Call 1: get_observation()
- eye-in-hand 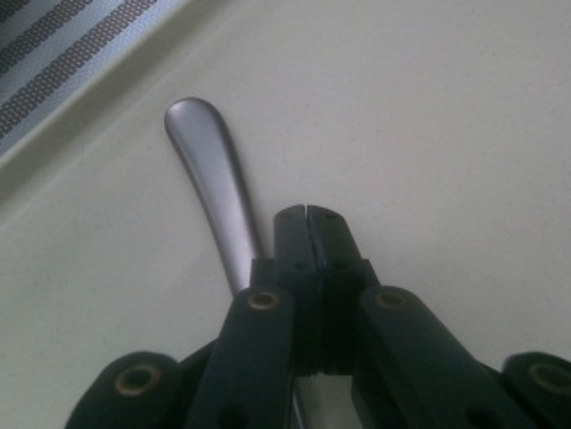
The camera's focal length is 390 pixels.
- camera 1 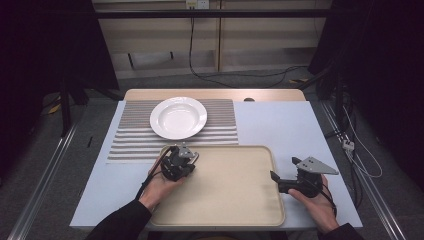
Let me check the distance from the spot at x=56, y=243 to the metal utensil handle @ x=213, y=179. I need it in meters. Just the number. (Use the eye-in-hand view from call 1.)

0.053

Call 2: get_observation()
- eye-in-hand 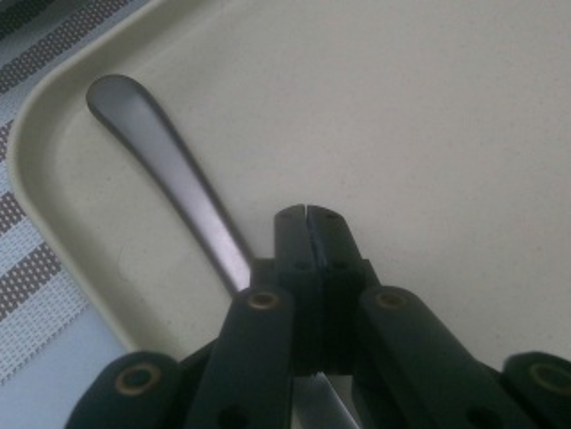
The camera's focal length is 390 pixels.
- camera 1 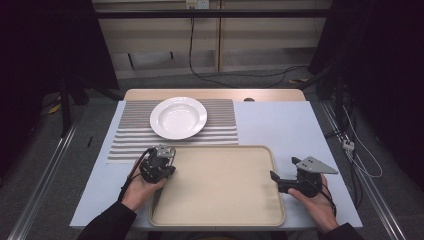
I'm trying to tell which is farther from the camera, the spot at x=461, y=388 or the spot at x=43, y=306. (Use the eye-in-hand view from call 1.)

spot at x=43, y=306

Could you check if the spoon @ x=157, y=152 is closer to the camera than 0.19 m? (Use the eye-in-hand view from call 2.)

Yep.

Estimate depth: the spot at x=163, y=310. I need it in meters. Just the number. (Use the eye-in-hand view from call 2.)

0.112

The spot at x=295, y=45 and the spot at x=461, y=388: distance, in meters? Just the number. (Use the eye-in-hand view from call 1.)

0.125

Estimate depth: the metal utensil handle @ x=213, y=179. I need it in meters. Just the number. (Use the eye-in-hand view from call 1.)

0.121

